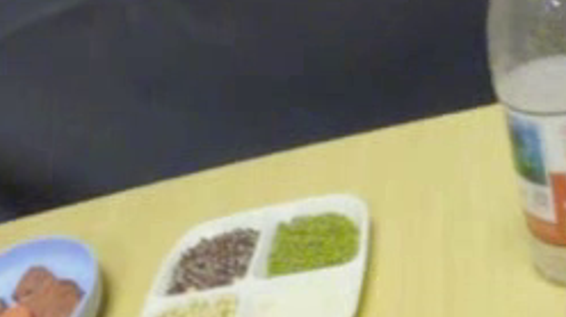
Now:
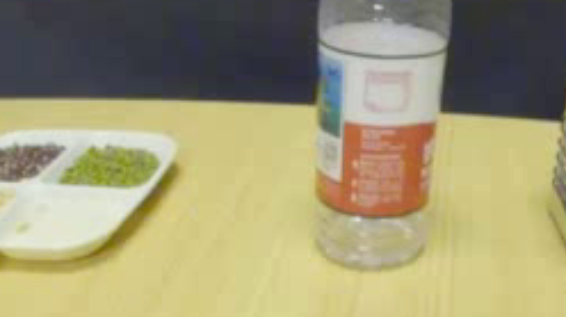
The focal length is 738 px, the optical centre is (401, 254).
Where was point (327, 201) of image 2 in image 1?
[543, 237]
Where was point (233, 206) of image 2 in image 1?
[443, 250]
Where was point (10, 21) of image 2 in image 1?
[124, 102]
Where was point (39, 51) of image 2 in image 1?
[165, 121]
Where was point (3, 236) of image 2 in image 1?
out of view
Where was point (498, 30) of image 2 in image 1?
out of view
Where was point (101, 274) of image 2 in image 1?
out of view
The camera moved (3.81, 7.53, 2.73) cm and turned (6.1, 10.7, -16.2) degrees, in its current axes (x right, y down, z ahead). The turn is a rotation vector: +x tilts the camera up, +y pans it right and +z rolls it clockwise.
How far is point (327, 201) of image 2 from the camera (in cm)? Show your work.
In image 1: (543, 237)
Lens distortion: too large to triangulate
Estimated depth ≈ 37.6 cm
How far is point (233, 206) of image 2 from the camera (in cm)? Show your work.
In image 1: (443, 250)
Lens distortion: too large to triangulate
Estimated depth ≈ 44.9 cm
